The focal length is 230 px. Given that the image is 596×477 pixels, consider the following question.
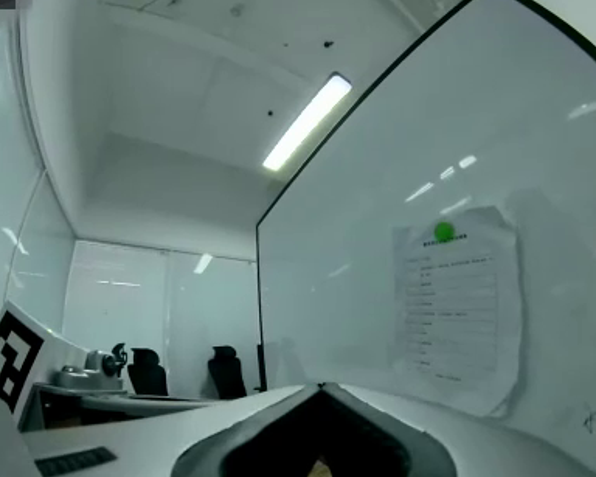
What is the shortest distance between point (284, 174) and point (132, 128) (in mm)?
2241

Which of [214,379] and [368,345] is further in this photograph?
[214,379]

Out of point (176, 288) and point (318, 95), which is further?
point (176, 288)

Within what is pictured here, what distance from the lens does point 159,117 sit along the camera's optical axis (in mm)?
2601

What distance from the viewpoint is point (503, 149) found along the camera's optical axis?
0.867 feet

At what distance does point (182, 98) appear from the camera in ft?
7.976

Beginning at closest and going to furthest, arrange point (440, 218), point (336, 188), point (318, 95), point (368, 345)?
point (440, 218) < point (368, 345) < point (336, 188) < point (318, 95)

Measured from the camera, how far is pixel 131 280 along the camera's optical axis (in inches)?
96.02

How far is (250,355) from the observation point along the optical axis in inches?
108.59

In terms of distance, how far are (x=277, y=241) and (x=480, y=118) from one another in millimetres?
760

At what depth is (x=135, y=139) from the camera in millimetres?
2879

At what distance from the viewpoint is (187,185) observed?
3.194 metres

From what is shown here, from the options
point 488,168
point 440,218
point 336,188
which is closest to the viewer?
point 488,168

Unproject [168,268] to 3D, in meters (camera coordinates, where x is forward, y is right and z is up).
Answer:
(2.716, -1.602, -0.333)

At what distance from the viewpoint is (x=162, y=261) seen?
8.871 ft

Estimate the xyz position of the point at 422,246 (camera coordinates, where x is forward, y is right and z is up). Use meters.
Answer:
(0.367, 0.213, -0.010)

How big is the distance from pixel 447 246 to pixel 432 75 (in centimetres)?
35.7

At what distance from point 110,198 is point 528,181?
361.2 cm

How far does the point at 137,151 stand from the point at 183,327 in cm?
245.9

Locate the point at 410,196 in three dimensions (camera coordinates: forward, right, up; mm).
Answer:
(409, 208, 82)

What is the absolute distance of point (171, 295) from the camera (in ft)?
8.548

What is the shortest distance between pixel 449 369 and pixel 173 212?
3.353 meters

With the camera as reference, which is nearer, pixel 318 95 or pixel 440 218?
pixel 440 218
